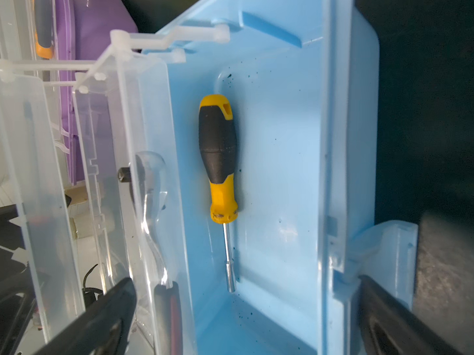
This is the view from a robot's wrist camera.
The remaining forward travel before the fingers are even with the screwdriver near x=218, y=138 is 4.3 inches.
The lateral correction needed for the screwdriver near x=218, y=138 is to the left.
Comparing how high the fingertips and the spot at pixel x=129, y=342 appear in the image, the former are higher.
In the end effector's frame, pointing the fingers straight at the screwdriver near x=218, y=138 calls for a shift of 0.6 inches to the left and 1.1 inches up.
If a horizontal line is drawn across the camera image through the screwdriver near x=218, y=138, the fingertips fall below it.
